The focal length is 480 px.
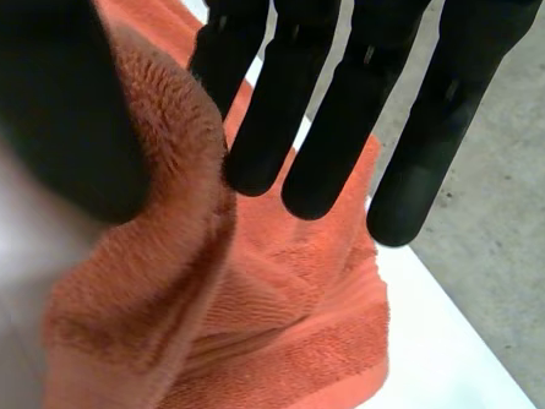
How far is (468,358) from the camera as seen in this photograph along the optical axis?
0.501 m

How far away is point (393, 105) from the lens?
0.642 meters

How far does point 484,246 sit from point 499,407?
19.3cm

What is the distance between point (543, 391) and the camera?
0.561 m

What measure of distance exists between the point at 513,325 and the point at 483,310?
0.118ft

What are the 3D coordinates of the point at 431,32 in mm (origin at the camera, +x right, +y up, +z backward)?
(194, 211, -619)

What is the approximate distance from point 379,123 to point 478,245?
0.650 feet

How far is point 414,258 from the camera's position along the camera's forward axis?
0.580 metres

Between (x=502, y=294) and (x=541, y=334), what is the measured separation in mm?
60

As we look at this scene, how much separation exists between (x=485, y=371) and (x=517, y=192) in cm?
20.7

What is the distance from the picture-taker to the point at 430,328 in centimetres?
48.5

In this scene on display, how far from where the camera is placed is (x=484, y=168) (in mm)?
589

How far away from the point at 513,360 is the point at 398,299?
20.9 centimetres

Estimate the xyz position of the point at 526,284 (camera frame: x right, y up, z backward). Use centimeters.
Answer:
(29.2, -9.3, -56.9)

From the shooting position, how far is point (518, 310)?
57.2 cm

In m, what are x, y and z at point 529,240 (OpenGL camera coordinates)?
(0.293, -0.042, -0.567)

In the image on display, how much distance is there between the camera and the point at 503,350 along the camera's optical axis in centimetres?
57.9

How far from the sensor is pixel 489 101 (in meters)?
0.586
